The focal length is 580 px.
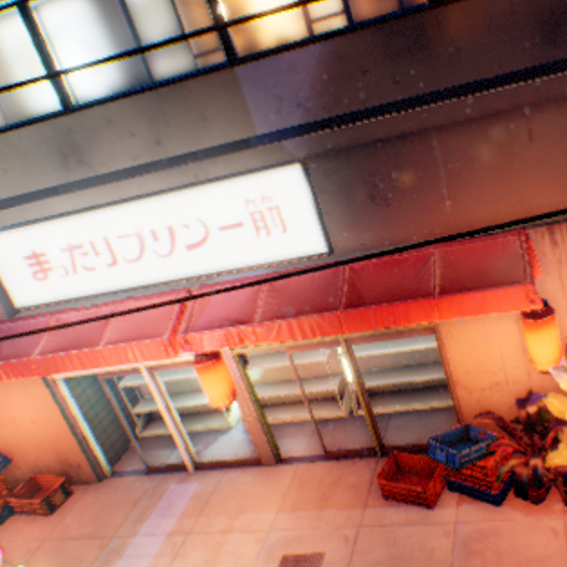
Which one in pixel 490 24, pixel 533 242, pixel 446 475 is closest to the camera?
pixel 490 24

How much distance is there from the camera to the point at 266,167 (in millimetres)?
8487

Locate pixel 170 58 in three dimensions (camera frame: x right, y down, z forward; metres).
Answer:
(-1.66, -3.48, 9.13)

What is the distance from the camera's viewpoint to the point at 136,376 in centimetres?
1331

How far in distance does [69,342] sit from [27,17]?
16.1 ft

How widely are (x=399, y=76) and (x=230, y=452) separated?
8.01 m

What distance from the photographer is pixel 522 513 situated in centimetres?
791

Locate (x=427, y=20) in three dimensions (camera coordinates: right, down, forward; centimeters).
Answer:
(175, -318, 661)

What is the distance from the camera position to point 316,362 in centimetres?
1186

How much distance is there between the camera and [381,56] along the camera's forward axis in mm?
6994

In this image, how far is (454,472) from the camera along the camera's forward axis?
8.58 m

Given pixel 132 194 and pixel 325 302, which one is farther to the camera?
pixel 132 194

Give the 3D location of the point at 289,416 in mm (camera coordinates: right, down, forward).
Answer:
(230, 2658, 12051)

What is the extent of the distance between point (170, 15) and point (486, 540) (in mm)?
8804

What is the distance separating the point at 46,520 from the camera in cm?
1211

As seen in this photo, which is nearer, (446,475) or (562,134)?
(562,134)

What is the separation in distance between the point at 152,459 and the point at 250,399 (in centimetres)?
336

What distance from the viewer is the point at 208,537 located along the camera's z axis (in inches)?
393

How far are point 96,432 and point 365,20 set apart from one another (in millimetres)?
9496

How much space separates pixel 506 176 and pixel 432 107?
1.40 m

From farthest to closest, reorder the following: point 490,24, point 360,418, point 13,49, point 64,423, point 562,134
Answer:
point 64,423
point 360,418
point 13,49
point 562,134
point 490,24

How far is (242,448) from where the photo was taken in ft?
38.8

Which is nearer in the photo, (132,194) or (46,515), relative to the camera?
(132,194)
